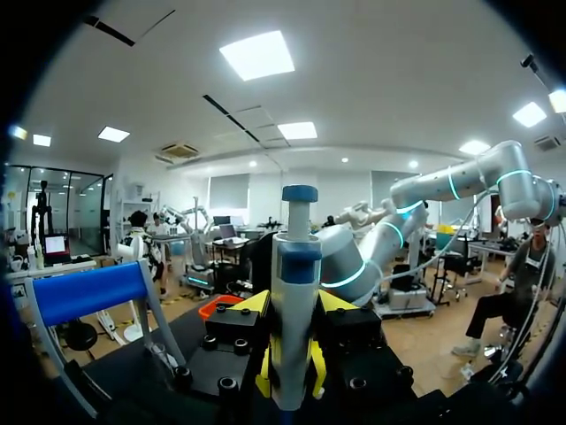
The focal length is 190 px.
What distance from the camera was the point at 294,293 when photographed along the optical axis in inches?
3.58

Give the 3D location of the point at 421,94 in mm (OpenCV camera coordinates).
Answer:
(1579, -1555, 1468)

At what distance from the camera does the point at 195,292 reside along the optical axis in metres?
2.36

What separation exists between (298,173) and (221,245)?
11.788 feet

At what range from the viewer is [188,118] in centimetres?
224.9

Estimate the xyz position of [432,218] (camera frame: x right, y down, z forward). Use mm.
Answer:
(4262, -113, 4551)

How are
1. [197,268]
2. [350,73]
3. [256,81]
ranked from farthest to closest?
1. [197,268]
2. [256,81]
3. [350,73]

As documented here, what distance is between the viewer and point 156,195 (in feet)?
13.55

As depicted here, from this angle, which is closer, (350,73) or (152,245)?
(350,73)

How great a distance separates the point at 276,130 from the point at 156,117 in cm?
208.7

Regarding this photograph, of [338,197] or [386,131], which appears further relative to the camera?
[338,197]

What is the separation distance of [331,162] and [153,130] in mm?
4031

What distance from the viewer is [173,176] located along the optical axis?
4.73 meters

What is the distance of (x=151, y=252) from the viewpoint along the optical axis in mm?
1710

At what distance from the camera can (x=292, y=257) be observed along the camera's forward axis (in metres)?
0.09

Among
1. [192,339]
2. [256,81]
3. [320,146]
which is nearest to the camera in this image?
[192,339]

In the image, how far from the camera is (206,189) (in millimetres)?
6133

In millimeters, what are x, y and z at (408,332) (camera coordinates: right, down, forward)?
(1166, 1106, 1371)

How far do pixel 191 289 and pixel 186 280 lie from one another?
175 mm

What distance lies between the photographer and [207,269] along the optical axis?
8.455 feet

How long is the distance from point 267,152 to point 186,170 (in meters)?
2.67

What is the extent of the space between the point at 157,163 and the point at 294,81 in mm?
4465
